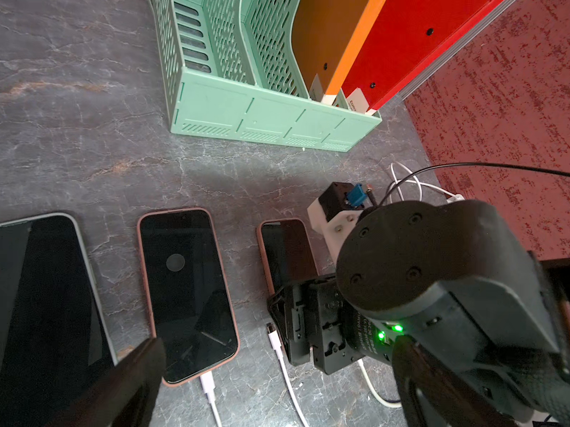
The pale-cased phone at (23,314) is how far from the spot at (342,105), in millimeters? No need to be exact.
416 millimeters
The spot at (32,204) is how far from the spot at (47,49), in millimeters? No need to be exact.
177 millimeters
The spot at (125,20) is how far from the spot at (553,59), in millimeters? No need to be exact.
827 millimeters
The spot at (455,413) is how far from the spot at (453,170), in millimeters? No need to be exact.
779 millimeters
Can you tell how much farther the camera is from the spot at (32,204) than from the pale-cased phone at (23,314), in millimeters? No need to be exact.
33 millimeters
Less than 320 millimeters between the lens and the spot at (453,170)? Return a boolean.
false
